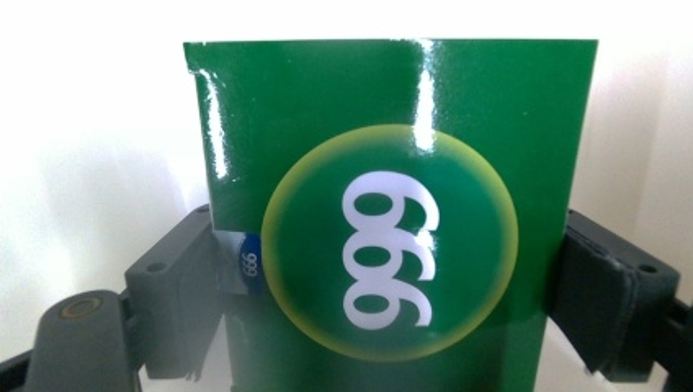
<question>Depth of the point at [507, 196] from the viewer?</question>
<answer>0.072 metres</answer>
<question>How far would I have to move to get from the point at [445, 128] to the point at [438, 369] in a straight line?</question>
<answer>0.055 metres</answer>
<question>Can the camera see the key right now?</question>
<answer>nope</answer>
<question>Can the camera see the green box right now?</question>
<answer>yep</answer>
